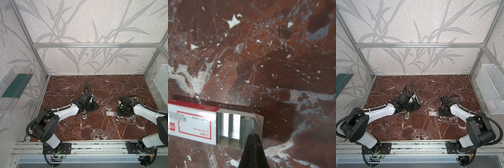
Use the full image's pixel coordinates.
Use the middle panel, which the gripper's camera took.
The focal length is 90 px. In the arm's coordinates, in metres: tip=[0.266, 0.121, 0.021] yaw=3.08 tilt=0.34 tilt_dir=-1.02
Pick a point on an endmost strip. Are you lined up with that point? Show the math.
Endmost strip: pixel (247, 126)
Going straight down, the gripper lands at: (253, 129)
Gap right in the picture ≈ -0.004 m
Gap up in the picture ≈ 0.013 m
Picture right, in the arm's axes = (cos(yaw), sin(yaw)) = (cos(3.08), sin(3.08)) = (-0.998, 0.062)
Picture up, in the arm's axes = (-sin(yaw), cos(yaw)) = (-0.062, -0.998)
Move = gap right × picture right + gap up × picture up = -0.004 × (-0.998, 0.062) + 0.013 × (-0.062, -0.998) = (0.003, -0.013) m
Goal = tip + move = (0.266, 0.121) + (0.003, -0.013) = (0.269, 0.108) m
Length of the move = √(0.003² + (-0.013)²) = 0.013 m
Lined up (within 0.02 m)? 0.013 < 0.02, so yes
